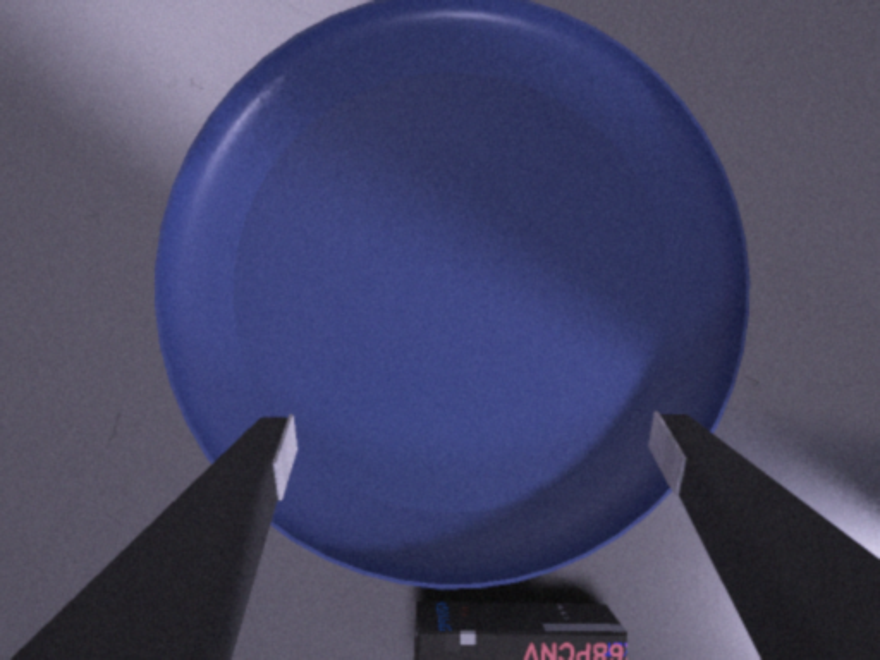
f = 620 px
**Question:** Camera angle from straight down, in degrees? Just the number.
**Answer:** 4

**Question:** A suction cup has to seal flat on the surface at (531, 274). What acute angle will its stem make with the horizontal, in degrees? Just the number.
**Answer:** 90

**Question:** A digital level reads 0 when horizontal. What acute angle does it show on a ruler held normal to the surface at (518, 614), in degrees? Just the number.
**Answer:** 0

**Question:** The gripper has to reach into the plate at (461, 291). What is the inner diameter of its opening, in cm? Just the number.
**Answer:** 20

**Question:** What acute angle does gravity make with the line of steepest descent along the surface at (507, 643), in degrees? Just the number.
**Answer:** 89

